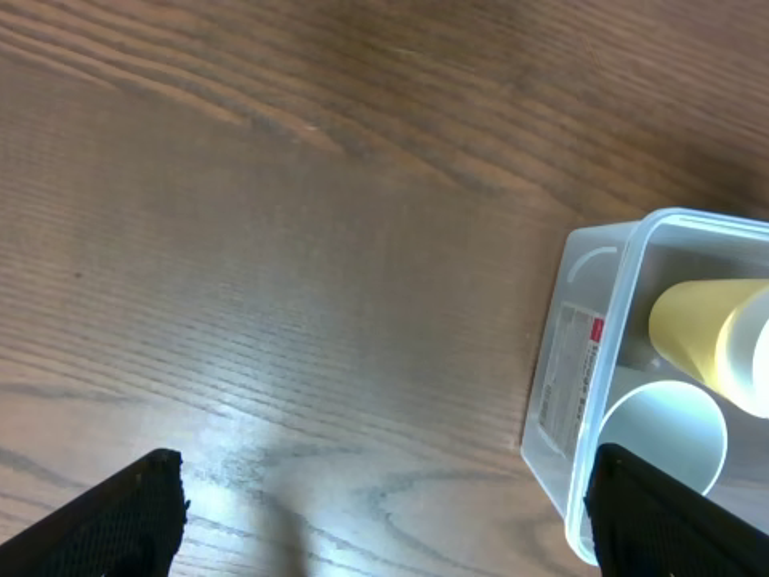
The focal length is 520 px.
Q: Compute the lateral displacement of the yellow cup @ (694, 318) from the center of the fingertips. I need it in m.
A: 0.183 m right, roughly.
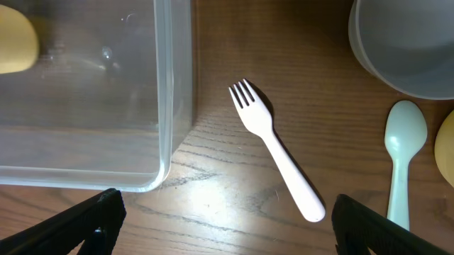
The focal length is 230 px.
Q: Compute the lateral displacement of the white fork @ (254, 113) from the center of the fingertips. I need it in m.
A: 0.026 m right, roughly.
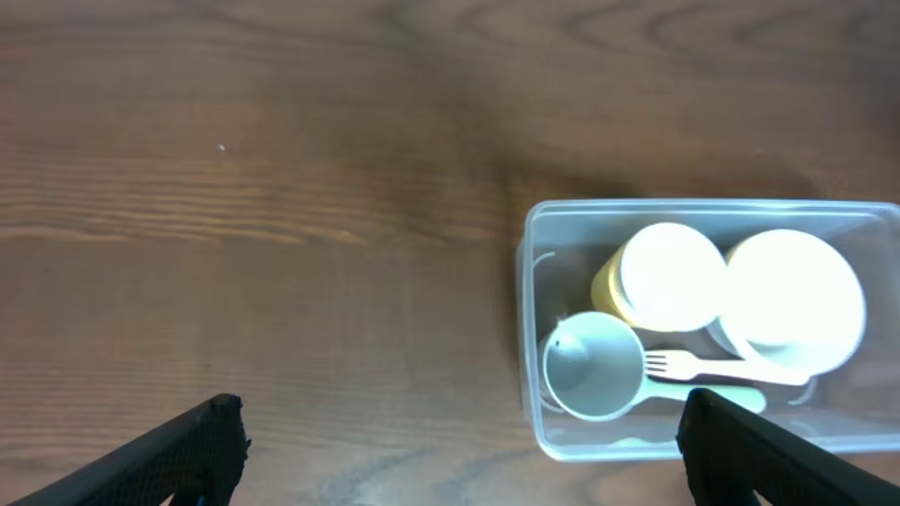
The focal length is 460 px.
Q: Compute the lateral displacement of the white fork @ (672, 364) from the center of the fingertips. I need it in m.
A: 0.198 m right, roughly.
